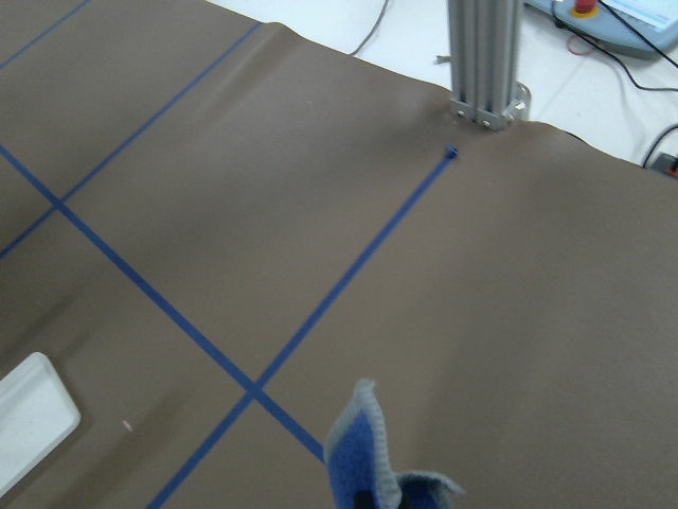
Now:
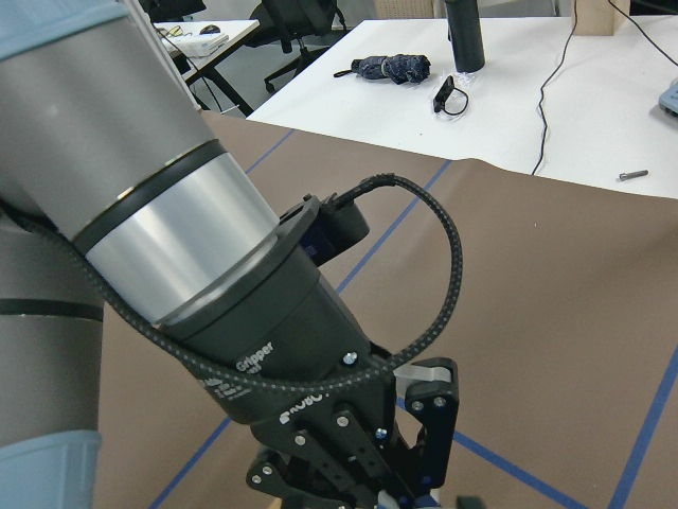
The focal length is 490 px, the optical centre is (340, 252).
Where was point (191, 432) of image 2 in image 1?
out of view
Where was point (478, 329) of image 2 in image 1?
[216, 204]
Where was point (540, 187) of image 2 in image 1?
[329, 61]
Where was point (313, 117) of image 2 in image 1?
out of view
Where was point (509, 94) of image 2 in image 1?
out of view
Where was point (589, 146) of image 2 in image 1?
[422, 23]
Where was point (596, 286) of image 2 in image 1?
[334, 170]
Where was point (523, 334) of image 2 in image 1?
[253, 212]
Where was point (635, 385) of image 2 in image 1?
[323, 266]
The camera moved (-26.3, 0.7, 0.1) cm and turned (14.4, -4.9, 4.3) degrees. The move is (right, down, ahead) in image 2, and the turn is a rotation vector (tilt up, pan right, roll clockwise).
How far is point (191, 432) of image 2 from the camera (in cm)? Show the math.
In image 1: out of view, so can't triangulate
Depth by eye ≈ 62.9 cm
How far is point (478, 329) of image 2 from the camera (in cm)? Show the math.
In image 1: (216, 204)
Lens distortion: small
Without the rotation = (216, 204) rotated by (-14.4, 4.9, -4.3) degrees = (260, 335)
Parallax in x = 260 - 478 = -218 px
Pixels from centre = 260 - 340 = -80 px
Depth = (focal length · move right - pixels from centre · move ahead) / parallax = (490 · (-26.3) - (-80) · 0.1) / (-218) = (-12887 - (-8)) / (-218) = -12879 / (-218) = 59.1 cm
